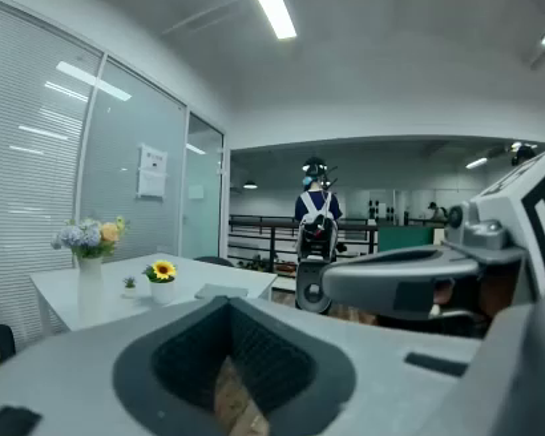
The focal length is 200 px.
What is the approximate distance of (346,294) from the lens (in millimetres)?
120

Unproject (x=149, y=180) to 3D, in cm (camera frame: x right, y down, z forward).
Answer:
(-110.5, -33.5, 157.0)

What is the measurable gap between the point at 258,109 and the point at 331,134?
3.949 ft

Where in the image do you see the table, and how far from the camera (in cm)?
[112,302], 60.9 cm

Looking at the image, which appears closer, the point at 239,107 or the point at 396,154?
the point at 239,107

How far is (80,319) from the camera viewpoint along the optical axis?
1.316ft

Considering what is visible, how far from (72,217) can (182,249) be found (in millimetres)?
1312

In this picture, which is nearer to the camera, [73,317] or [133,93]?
[73,317]

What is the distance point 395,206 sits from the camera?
4.247m

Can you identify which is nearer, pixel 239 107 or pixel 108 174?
pixel 108 174

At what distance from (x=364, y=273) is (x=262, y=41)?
3208 millimetres

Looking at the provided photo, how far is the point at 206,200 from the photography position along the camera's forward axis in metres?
2.603

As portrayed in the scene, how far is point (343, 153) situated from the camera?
14.496 ft

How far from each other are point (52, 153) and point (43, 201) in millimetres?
310

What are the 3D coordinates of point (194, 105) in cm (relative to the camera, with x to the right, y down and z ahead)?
(-91.6, -138.6, 210.0)

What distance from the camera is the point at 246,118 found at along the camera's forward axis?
2970 mm

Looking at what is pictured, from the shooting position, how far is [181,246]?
2121 millimetres

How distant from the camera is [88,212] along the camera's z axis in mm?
1033
